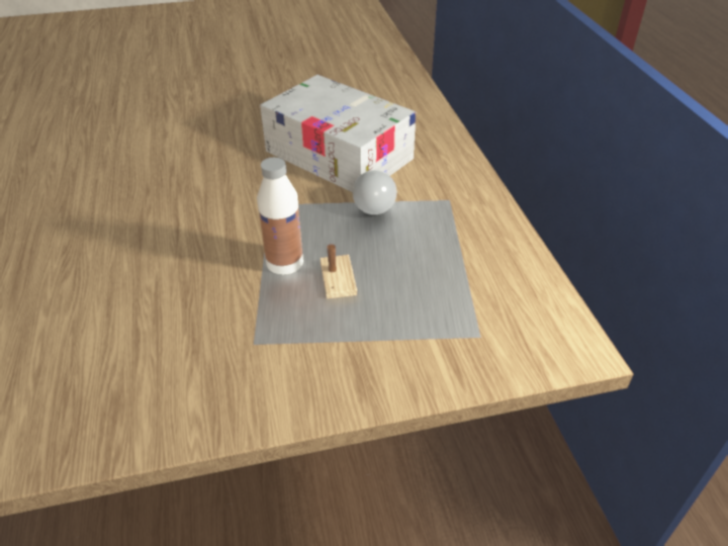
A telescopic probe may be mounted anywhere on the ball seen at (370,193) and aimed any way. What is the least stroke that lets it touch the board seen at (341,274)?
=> approx. 90 mm
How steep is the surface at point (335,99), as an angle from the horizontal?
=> approx. 0°
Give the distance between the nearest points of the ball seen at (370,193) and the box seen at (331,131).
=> approx. 7 mm
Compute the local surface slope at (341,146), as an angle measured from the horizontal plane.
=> approx. 89°
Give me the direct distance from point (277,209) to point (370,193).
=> approx. 177 mm
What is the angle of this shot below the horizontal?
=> approx. 43°
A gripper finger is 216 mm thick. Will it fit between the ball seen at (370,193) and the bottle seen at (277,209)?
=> no
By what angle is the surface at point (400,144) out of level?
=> approx. 90°
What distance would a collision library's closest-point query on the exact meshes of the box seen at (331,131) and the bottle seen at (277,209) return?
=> approx. 162 mm
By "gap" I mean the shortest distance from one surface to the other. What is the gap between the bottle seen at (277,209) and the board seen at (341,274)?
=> approx. 25 mm
